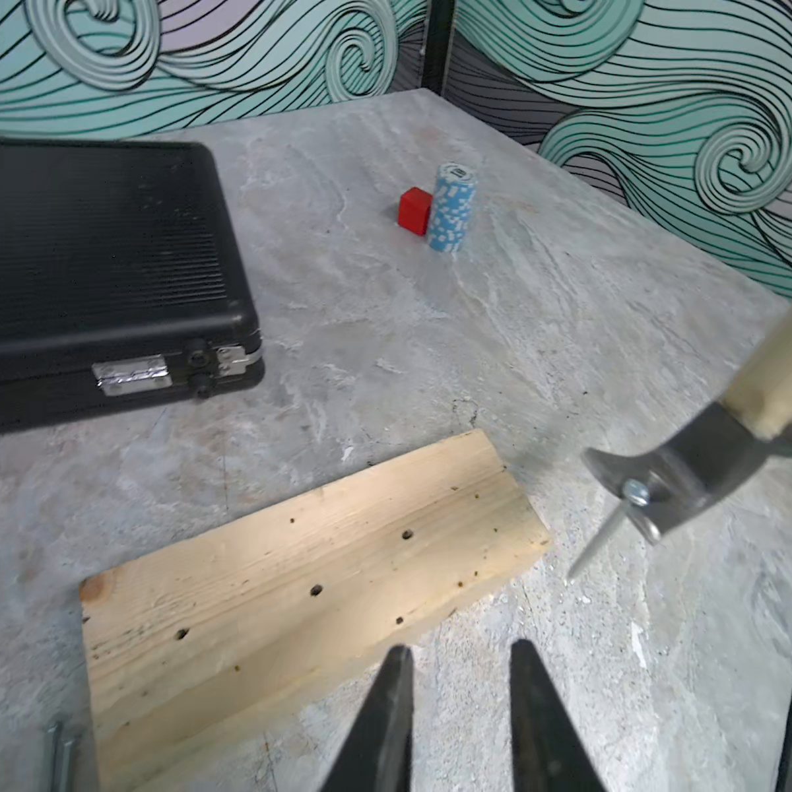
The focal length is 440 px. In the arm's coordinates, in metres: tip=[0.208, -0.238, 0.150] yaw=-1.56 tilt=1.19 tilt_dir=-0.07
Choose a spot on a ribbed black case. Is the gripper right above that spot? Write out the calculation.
Ribbed black case: at (44, 290)
Going straight down, the gripper lands at: (399, 743)
Gap right in the image ≈ -0.217 m
Gap up in the image ≈ 0.181 m
Image right, in the arm's axes = (cos(yaw), sin(yaw)) = (cos(-1.56), sin(-1.56)) = (0.011, -1.000)
Image up, in the arm's axes = (-sin(yaw), cos(yaw)) = (1.000, 0.011)
Move = gap right × image right + gap up × image up = -0.217 × (0.011, -1.000) + 0.181 × (1.000, 0.011) = (0.179, 0.219) m
New position = tip + move = (0.208, -0.238) + (0.179, 0.219) = (0.387, -0.019) m
Length of the move = √(0.179² + 0.219²) = 0.283 m
Lined up (within 0.02 m)? 0.283 ≥ 0.02, so no
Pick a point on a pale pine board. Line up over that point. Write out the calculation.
Pale pine board: at (273, 645)
Going straight down, the gripper lands at: (399, 743)
Gap right in the image ≈ -0.058 m
Gap up in the image ≈ 0.027 m
Image right, in the arm's axes = (cos(yaw), sin(yaw)) = (cos(-1.56), sin(-1.56)) = (0.011, -1.000)
Image up, in the arm's axes = (-sin(yaw), cos(yaw)) = (1.000, 0.011)
Move = gap right × image right + gap up × image up = -0.058 × (0.011, -1.000) + 0.027 × (1.000, 0.011) = (0.026, 0.058) m
New position = tip + move = (0.208, -0.238) + (0.026, 0.058) = (0.234, -0.180) m
Length of the move = √(0.026² + 0.058²) = 0.064 m
Lined up before the move (within 0.02 m)? 0.064 ≥ 0.02, so no
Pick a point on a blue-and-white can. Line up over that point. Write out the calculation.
Blue-and-white can: at (458, 183)
Going straight down, the gripper lands at: (399, 743)
Gap right in the image ≈ 0.014 m
Gap up in the image ≈ 0.399 m
Image right, in the arm's axes = (cos(yaw), sin(yaw)) = (cos(-1.56), sin(-1.56)) = (0.011, -1.000)
Image up, in the arm's axes = (-sin(yaw), cos(yaw)) = (1.000, 0.011)
Move = gap right × image right + gap up × image up = 0.014 × (0.011, -1.000) + 0.399 × (1.000, 0.011) = (0.399, -0.010) m
New position = tip + move = (0.208, -0.238) + (0.399, -0.010) = (0.607, -0.248) m
Length of the move = √(0.399² + (-0.010)²) = 0.399 m
Lined up before the move (within 0.02 m)? 0.399 ≥ 0.02, so no
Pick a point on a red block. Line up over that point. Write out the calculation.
Red block: at (414, 204)
Going straight down, the gripper lands at: (399, 743)
Gap right in the image ≈ -0.024 m (measured in the arm's xy plane; from this camera angle, the point appears right of the landing spot)
Gap up in the image ≈ 0.421 m
Image right, in the arm's axes = (cos(yaw), sin(yaw)) = (cos(-1.56), sin(-1.56)) = (0.011, -1.000)
Image up, in the arm's axes = (-sin(yaw), cos(yaw)) = (1.000, 0.011)
Move = gap right × image right + gap up × image up = -0.024 × (0.011, -1.000) + 0.421 × (1.000, 0.011) = (0.421, 0.029) m
New position = tip + move = (0.208, -0.238) + (0.421, 0.029) = (0.629, -0.209) m
Length of the move = √(0.421² + 0.029²) = 0.422 m
Lined up before the move (within 0.02 m)? 0.422 ≥ 0.02, so no
